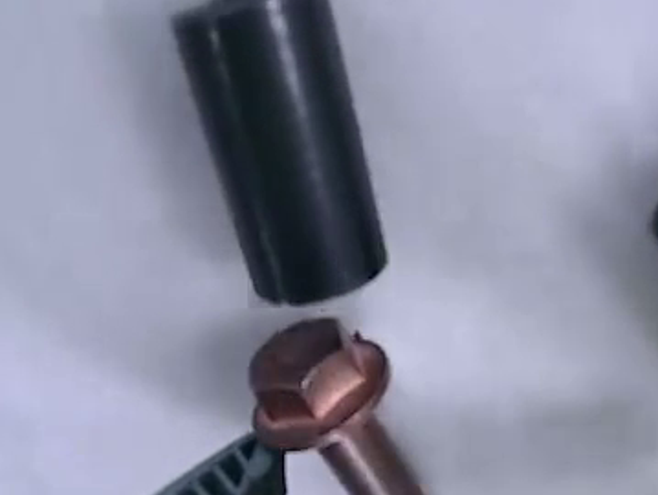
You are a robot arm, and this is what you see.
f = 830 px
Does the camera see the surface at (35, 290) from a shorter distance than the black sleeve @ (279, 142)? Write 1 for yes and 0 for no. 0
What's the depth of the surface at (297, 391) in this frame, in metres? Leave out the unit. 0.109
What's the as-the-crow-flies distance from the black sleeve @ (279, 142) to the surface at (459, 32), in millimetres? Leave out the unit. 29
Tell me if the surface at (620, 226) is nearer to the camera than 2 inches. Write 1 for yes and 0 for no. 0
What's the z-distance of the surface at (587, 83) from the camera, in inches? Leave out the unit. 4.3
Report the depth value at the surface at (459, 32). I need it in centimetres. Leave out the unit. 10.7
